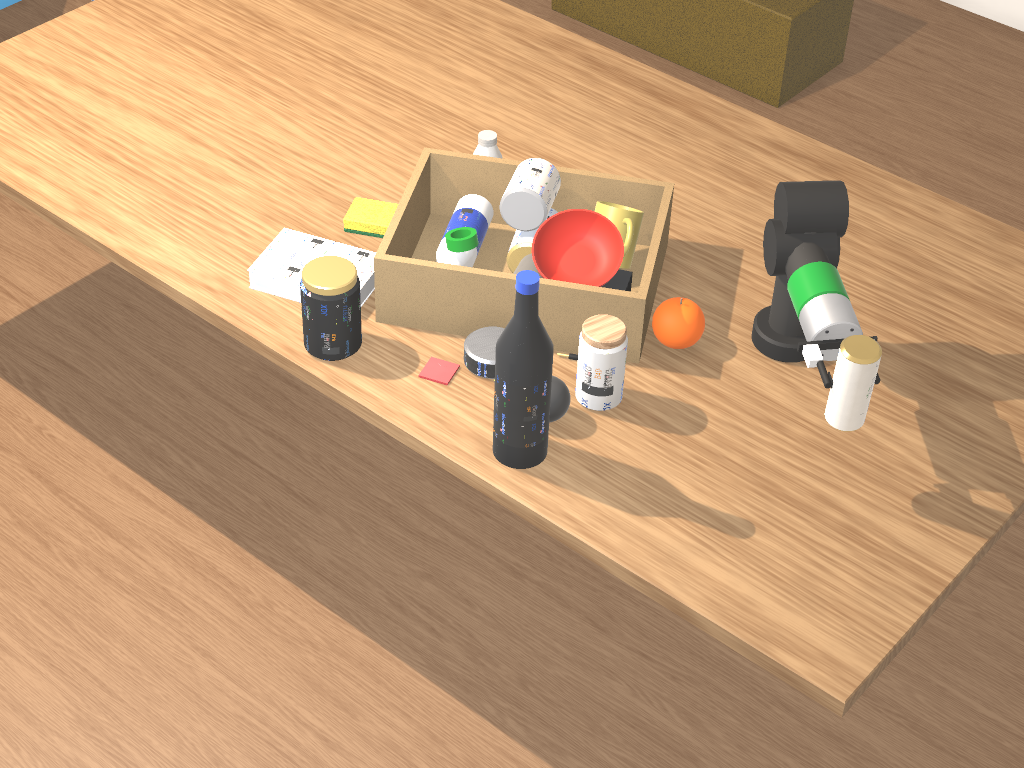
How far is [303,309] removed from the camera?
2.45 meters

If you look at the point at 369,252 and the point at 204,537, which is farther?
the point at 204,537

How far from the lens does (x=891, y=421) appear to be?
2432mm

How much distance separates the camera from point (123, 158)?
9.424 ft

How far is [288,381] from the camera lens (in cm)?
348.7

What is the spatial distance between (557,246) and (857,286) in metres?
0.48

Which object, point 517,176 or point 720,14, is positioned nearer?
point 517,176

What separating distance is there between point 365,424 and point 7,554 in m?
0.73

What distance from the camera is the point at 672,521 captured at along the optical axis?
7.446ft

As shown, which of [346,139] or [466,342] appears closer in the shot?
[466,342]

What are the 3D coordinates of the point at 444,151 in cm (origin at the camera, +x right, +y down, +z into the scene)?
(-10.7, -36.7, 270.2)

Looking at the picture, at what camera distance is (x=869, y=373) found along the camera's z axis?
2173 millimetres

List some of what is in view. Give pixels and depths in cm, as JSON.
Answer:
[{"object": "can", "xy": [853, 382], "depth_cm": 218.3}, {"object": "sponge", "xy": [369, 217], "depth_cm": 272.2}]

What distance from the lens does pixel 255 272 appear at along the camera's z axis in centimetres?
259.3

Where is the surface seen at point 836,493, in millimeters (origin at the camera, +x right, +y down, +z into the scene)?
(440, 149, 2319)

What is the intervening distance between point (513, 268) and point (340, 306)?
1.074ft

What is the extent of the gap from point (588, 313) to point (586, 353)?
0.12 m

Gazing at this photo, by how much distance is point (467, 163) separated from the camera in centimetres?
269.5
